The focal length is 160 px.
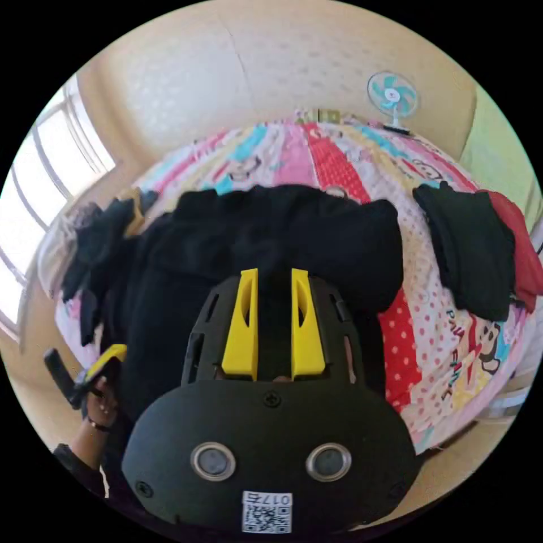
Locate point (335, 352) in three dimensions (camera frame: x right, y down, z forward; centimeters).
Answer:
(2.8, 3.4, 6.4)

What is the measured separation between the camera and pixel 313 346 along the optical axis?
0.067m

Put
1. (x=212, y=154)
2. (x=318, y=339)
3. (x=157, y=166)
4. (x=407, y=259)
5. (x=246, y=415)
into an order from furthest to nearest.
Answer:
(x=157, y=166), (x=212, y=154), (x=407, y=259), (x=318, y=339), (x=246, y=415)

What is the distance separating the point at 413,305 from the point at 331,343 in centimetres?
17.3

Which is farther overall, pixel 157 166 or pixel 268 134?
pixel 157 166

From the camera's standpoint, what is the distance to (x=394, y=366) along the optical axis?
0.122m

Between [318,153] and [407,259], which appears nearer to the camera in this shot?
[407,259]

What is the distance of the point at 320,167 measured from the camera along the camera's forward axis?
1.202 ft

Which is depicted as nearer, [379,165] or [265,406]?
[265,406]

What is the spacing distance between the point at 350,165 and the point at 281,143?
1.259 ft

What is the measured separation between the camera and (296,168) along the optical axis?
38.8 cm

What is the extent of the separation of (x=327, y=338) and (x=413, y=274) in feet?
0.686

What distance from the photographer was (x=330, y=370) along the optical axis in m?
0.057

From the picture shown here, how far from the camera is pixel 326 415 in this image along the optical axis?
38mm

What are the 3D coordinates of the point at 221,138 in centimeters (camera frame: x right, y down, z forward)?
(-36.7, -99.9, 85.0)

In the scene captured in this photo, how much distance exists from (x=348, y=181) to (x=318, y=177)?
0.075 meters

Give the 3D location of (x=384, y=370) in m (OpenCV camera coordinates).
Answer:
(0.116, 0.096, 0.123)

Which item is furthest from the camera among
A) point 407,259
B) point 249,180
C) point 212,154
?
point 212,154

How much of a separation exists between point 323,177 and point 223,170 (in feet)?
1.106

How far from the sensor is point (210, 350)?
65 millimetres

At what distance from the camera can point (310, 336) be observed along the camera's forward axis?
0.234ft

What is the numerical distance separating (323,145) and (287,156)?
0.583ft

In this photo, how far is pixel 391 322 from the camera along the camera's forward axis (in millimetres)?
149
